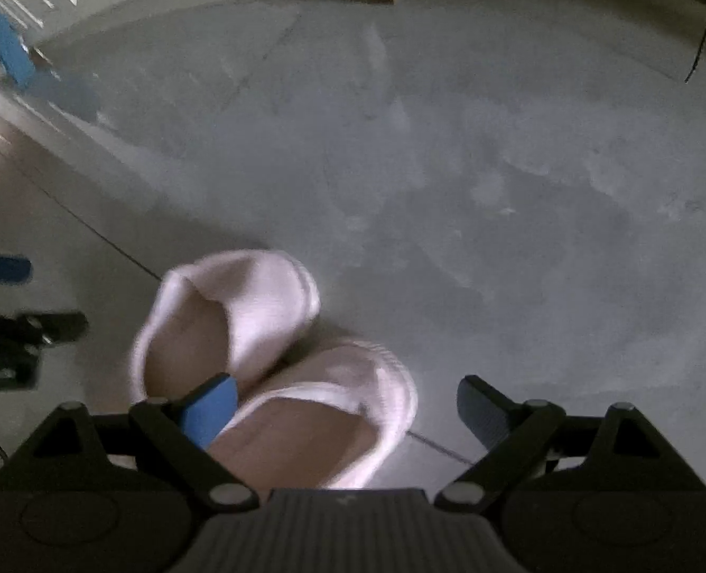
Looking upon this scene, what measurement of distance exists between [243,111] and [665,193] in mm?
402

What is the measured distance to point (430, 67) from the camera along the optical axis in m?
0.33

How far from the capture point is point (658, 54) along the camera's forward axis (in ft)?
0.83

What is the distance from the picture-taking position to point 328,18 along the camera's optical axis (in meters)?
0.41

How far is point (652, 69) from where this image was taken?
252mm

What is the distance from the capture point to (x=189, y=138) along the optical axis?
0.40 metres

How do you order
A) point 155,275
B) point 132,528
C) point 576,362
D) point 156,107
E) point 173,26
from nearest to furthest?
point 132,528
point 576,362
point 155,275
point 156,107
point 173,26

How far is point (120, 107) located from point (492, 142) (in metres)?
0.55

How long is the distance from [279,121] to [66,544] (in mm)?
382

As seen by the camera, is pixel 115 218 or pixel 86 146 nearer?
pixel 115 218

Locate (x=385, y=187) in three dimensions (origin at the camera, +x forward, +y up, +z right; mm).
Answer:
(296, 75, 25)

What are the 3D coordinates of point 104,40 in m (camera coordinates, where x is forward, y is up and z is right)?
(0.704, 0.611, -0.618)

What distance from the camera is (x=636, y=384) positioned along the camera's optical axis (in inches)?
7.62

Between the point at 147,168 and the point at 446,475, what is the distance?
17.25 inches

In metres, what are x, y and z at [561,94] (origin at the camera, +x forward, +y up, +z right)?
(0.274, 0.162, 0.175)

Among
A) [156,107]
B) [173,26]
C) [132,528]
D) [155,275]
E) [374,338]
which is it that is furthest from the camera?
[173,26]

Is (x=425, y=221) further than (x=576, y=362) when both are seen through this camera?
Yes

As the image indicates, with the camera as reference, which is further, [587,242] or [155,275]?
[155,275]

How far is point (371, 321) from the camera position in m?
0.26

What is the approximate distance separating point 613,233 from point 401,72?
237 mm

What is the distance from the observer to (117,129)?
1.574 feet

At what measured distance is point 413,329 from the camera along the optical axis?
0.826 ft

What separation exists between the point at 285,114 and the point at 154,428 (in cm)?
35.2
